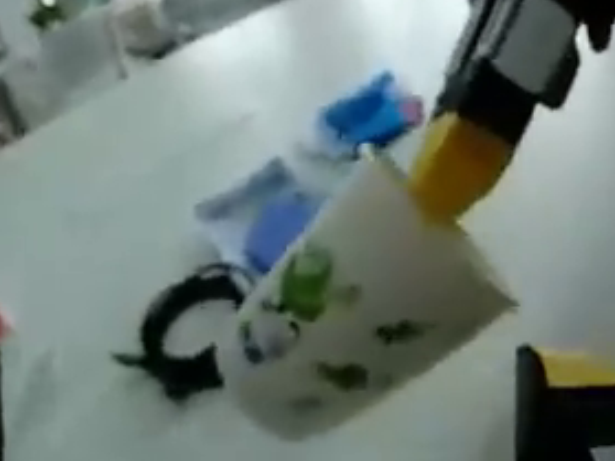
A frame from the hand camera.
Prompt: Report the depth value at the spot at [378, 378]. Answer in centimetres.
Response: 13

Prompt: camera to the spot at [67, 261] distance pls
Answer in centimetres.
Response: 46

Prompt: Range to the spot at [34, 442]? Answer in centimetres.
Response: 27

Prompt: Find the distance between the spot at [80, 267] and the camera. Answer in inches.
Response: 18

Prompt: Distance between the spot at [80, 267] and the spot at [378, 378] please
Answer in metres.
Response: 0.41

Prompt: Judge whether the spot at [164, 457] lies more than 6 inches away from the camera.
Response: Yep.

